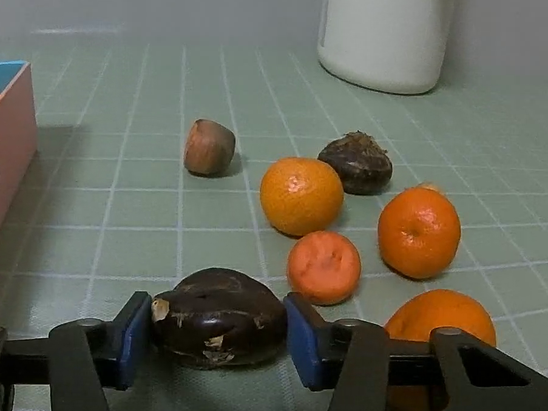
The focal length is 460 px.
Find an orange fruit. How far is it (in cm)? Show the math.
Position in the image: (301, 194)
Endpoints: (260, 197), (343, 197)
Apparent size = 343 − 260 = 83 px
Physical size ≈ 3.8 cm
Distance = focal length × physical size / apparent size = 460 × 3.8 / 83 = 21.1 cm
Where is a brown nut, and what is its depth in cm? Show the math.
Position in the image: (210, 142)
Endpoints: (205, 175), (214, 121)
Apparent size = √((214 − 205)² + (175 − 121)²) = 55 px
Physical size ≈ 3.0 cm
Distance = focal length × physical size / apparent size = 460 × 3.0 / 55 = 25.1 cm
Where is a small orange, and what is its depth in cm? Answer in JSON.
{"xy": [419, 227], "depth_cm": 17.6}
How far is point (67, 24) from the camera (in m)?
0.476
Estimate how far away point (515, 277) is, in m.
0.190
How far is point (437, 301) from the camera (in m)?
0.128
